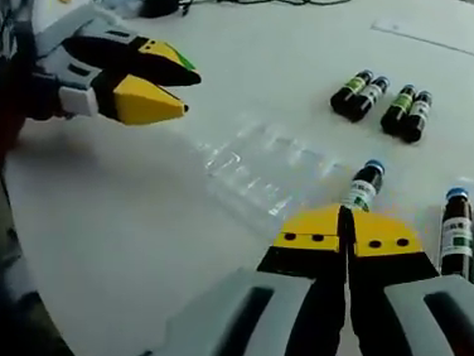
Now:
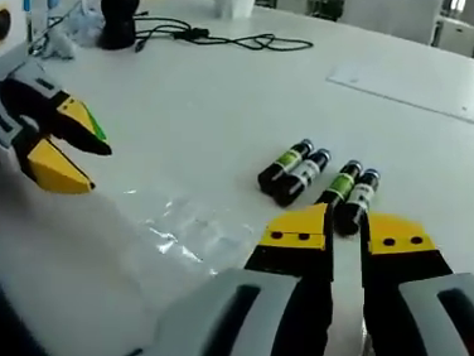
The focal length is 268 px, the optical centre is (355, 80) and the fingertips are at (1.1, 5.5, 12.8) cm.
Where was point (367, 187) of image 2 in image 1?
[424, 103]
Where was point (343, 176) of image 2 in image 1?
[403, 95]
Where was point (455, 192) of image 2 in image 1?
out of view
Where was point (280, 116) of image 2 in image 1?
[333, 57]
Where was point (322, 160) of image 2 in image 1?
[382, 85]
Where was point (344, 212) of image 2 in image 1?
[408, 122]
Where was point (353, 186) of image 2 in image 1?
[412, 103]
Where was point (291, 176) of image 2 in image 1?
[360, 96]
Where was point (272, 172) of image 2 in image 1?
[343, 94]
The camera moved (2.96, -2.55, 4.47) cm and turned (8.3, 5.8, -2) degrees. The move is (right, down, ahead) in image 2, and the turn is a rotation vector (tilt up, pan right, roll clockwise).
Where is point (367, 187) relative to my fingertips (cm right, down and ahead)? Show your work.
Match in image 1: (424, 103)
Lens distortion: too large to triangulate
Depth by eye: about 20.5 cm
Right of the camera: about 1.0 cm
Down from the camera: about 8.6 cm
Offset = (right, down, depth) - fingertips = (1.0, 8.6, 20.5) - (1.1, 5.5, 12.8) = (-0.1, 3.1, 7.7) cm
Is that point where the fingertips would close? no
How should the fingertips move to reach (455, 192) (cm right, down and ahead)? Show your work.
Match in image 1: out of view, so can't triangulate
Depth by eye: about 23.6 cm
Right of the camera: about 9.9 cm
Down from the camera: about 11.1 cm
Offset = (right, down, depth) - fingertips = (9.9, 11.1, 23.6) - (1.1, 5.5, 12.8) = (8.8, 5.6, 10.8) cm
Is that point where the fingertips would close? no
